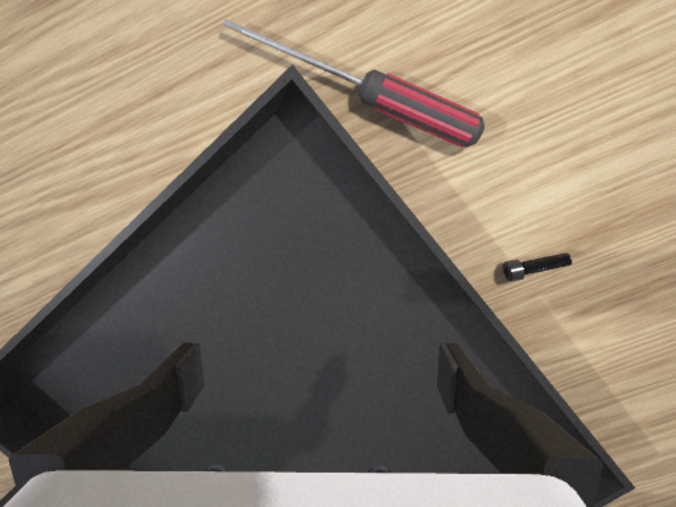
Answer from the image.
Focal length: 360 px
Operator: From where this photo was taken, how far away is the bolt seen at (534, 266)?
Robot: roughly 20.5 cm
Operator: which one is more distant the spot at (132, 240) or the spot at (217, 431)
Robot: the spot at (217, 431)
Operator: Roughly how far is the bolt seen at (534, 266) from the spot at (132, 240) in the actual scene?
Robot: roughly 22.7 cm
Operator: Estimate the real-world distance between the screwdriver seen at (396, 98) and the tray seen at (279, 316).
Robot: roughly 14.2 cm
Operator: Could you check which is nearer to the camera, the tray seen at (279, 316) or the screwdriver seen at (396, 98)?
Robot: the screwdriver
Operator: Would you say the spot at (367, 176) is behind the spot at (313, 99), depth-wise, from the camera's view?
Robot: yes
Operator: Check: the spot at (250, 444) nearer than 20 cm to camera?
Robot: no
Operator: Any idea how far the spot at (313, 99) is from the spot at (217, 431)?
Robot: roughly 22.1 cm
